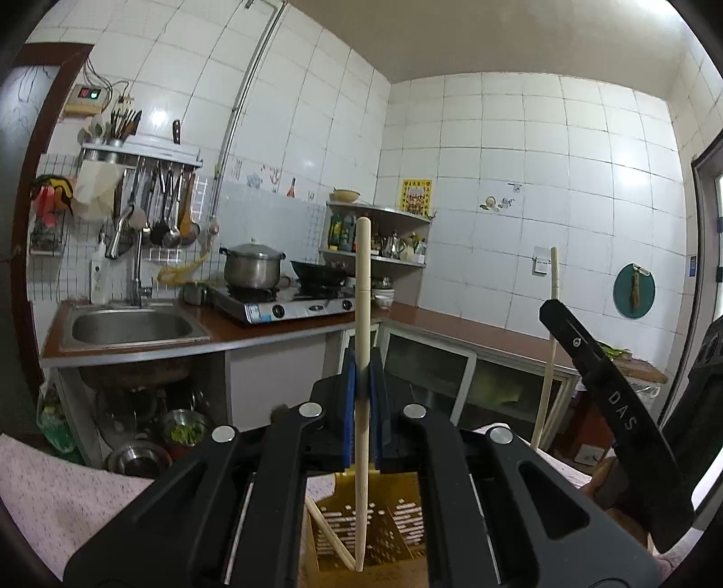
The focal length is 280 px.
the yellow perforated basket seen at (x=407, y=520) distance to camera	21 centimeters.
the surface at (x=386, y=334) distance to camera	150 centimeters.
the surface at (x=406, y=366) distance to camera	147 centimeters.
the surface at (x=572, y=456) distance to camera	104 centimeters.
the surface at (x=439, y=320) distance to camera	165 centimeters.
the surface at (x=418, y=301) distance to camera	201 centimeters.
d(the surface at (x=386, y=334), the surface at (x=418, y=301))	60 centimeters.
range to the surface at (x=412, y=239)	191 centimeters.
